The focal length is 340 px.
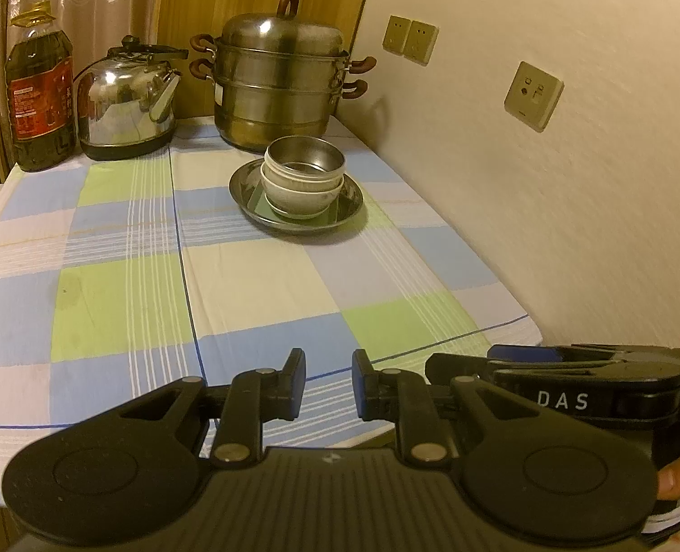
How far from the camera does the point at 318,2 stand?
64.2 cm

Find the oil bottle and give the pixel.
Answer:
(40, 92)

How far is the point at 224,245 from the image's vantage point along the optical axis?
17.50 inches

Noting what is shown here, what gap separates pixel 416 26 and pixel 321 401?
0.724m

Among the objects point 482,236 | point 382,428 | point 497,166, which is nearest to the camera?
point 382,428

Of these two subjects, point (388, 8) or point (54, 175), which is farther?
point (388, 8)

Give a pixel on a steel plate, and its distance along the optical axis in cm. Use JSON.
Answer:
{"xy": [250, 188], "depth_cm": 52.0}

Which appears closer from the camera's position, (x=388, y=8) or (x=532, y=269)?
(x=532, y=269)

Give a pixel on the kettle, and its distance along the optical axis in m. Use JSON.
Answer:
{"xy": [123, 106], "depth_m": 0.486}

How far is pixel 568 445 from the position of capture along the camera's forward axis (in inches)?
2.09

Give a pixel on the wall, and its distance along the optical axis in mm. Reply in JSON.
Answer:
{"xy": [565, 191], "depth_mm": 398}

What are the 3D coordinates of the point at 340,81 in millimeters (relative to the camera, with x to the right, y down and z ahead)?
(4, -401, 612)

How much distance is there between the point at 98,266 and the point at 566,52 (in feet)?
2.369

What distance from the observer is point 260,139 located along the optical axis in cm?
62.4

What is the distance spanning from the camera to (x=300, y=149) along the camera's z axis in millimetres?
499

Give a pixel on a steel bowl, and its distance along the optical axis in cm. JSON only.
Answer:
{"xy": [303, 155], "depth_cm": 50.4}

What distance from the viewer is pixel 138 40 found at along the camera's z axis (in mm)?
452

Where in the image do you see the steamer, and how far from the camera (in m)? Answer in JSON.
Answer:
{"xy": [276, 84], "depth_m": 0.547}

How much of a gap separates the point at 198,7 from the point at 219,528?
868 mm

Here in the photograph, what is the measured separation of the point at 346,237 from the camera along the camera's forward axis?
1.686 feet

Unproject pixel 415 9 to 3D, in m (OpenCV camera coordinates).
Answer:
(0.168, -0.579, 0.550)

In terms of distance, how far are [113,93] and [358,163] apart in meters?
0.541

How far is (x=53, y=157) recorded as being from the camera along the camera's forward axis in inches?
18.44
